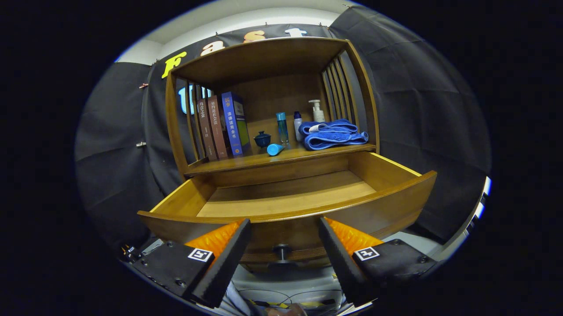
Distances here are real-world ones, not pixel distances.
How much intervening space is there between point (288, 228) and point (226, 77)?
629mm

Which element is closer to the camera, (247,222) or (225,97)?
(247,222)

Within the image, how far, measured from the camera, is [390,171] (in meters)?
0.249

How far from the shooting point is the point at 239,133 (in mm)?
524

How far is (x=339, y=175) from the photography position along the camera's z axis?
450 millimetres

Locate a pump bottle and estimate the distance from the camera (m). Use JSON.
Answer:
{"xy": [316, 110], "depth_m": 0.557}

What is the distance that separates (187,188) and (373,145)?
1.671 ft

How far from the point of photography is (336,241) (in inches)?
3.45

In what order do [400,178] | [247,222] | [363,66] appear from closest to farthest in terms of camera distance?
[247,222] → [400,178] → [363,66]

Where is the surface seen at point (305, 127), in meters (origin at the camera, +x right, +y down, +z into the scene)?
(0.061, -0.120, 0.393)

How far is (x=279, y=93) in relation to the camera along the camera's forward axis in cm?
61.7

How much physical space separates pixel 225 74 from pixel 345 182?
0.622 meters

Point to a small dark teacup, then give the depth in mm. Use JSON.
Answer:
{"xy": [262, 139], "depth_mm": 564}

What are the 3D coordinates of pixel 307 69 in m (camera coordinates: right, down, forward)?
(0.104, -0.486, 0.505)

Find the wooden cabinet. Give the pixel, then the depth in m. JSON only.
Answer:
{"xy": [268, 66], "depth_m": 0.427}

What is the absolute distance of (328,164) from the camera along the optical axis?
0.465 meters

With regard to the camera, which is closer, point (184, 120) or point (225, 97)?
point (225, 97)

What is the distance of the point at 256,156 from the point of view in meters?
0.436

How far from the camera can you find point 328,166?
0.468m

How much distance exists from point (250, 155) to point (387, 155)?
0.862 meters
